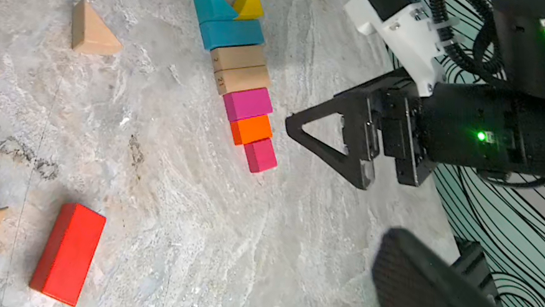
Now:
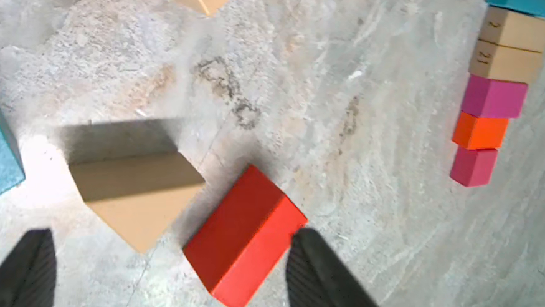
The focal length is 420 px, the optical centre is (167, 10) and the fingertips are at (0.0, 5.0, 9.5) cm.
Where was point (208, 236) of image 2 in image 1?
[42, 263]
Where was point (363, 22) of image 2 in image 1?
[114, 87]
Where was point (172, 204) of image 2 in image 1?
[4, 250]
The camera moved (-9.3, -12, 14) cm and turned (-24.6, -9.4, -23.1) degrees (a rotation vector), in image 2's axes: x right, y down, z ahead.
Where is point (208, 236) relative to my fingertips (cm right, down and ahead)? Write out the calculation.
Match in image 1: (42, 263)
Lens distortion: small
Without the rotation = (42, 263) rotated by (24.6, 9.4, 23.1) degrees = (82, 13)
Disparity in y = 13 - 236 = -223 px
Pixels from centre = 13 - 10 = 3 px
Depth = (focal length · move down - pixels from centre · move ahead) / disparity = (420 · (-12) - 3 · 14) / (-223) = (-5040 - 42) / (-223) = -5082 / (-223) = 22.8 cm
Right of the camera ≈ 2.2 cm
Down from the camera ≈ 11.5 cm
Offset = (right, down, depth) - fingertips = (2.2, 11.5, 22.8) - (0.0, 5.0, 9.5) = (2.2, 6.5, 13.3) cm
Between the fingers? no
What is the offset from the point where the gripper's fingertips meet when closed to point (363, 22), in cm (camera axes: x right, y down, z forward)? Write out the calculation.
Match in image 1: (114, 87)
Lens distortion: small
Without the rotation = (114, 87) rotated by (24.6, 9.4, 23.1) degrees = (193, -105)
Disparity in x = 193 - 363 = -170 px
Pixels from centre = 193 - 167 = 26 px
Depth = (focal length · move right - pixels from centre · move ahead) / disparity = (420 · (-9.3) - 26 · 14) / (-170) = (-3906 - 364) / (-170) = -4270 / (-170) = 25.1 cm
Right of the camera = (x - centre x) · depth / focal length = (363 - 167) · 25.1 / 420 = 11.7 cm
Down from the camera = (y - centre y) · depth / focal length = (22 - 10) · 25.1 / 420 = 0.7 cm
Offset = (right, down, depth) - fingertips = (11.7, 0.7, 25.1) - (0.0, 5.0, 9.5) = (11.7, -4.3, 15.6) cm
Between the fingers? no
